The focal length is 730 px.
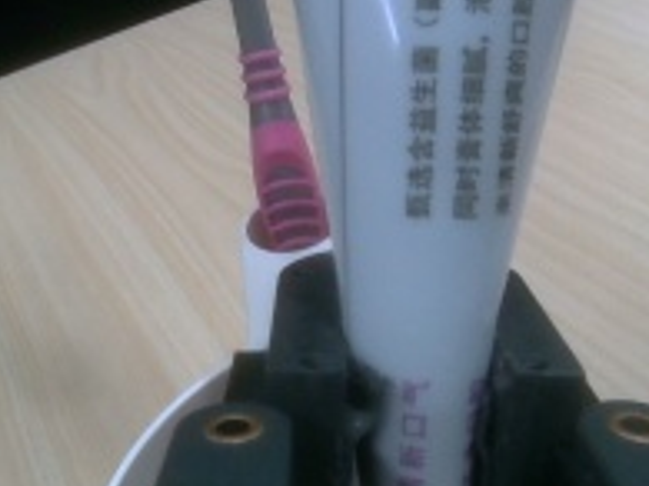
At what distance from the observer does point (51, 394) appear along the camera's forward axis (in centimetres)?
25.8

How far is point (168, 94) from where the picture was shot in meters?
0.418

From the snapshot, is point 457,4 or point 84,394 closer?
point 457,4

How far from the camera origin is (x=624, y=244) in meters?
0.270

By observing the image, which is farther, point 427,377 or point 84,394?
point 84,394

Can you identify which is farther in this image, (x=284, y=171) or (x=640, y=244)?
(x=640, y=244)

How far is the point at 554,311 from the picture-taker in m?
0.250

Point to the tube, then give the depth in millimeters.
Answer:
[414, 198], 66 millimeters

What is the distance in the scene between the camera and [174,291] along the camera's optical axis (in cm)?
29.0

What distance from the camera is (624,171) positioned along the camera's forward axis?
0.303 m

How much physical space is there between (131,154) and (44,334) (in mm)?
123

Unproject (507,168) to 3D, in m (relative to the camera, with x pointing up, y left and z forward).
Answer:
(0.007, -0.017, 0.066)

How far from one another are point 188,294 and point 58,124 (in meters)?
0.180

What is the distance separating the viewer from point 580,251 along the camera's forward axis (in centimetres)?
27.1

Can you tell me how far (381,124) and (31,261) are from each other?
28.9 centimetres

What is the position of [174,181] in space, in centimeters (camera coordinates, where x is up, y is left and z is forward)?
(3.0, 7.2, 35.0)

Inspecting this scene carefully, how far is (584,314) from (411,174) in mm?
202

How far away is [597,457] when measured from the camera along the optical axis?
6.6 centimetres
